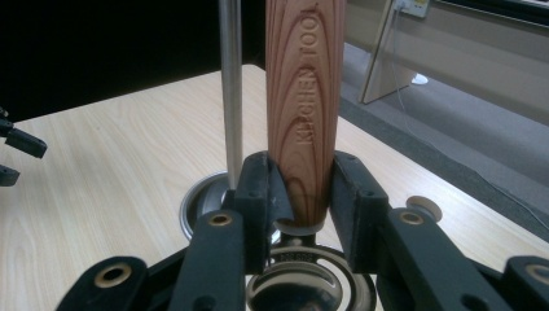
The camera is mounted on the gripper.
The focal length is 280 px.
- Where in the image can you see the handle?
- (304,110)
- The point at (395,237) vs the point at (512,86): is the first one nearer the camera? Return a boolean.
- True
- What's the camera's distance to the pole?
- 27.4 centimeters.
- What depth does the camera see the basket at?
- I can't see the basket here.
